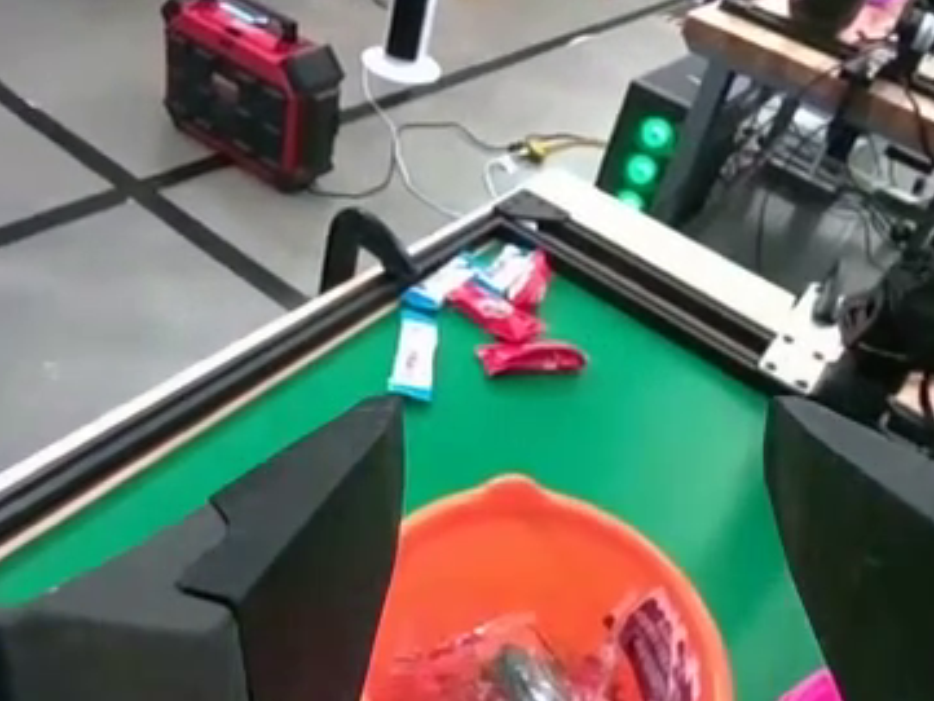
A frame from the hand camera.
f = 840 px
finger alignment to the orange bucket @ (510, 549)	Left by 0.6 inches / down by 8.1 inches
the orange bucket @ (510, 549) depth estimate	16.4 inches
